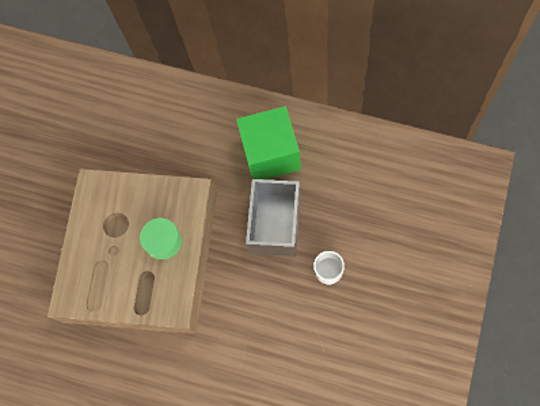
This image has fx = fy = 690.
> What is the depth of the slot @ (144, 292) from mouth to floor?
1.6 cm
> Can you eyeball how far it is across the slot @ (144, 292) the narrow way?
1.7 cm
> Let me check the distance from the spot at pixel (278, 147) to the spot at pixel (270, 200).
7.3 cm
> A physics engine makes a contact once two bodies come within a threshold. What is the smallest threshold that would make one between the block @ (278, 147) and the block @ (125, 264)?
4.5 cm
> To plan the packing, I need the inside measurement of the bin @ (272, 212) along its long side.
6.9 cm
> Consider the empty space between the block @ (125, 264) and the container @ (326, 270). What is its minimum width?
12.5 cm
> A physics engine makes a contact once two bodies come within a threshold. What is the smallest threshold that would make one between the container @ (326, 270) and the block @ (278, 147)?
11.1 cm
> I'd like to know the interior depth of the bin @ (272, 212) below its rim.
4.3 cm
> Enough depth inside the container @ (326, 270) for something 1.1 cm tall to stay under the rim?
Yes
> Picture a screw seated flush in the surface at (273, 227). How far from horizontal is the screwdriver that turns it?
90°
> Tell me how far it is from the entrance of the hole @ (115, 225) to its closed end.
1.3 cm
